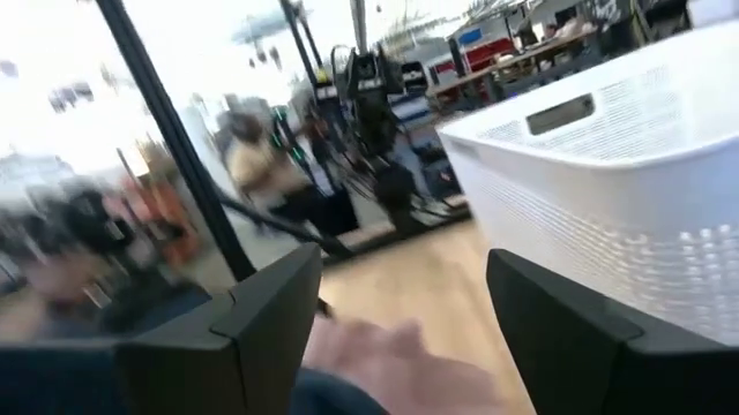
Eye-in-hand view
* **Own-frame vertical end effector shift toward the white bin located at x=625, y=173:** up
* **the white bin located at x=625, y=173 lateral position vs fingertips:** right 6.7 centimeters
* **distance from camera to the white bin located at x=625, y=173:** 11.3 centimeters
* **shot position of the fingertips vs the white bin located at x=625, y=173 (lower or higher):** lower
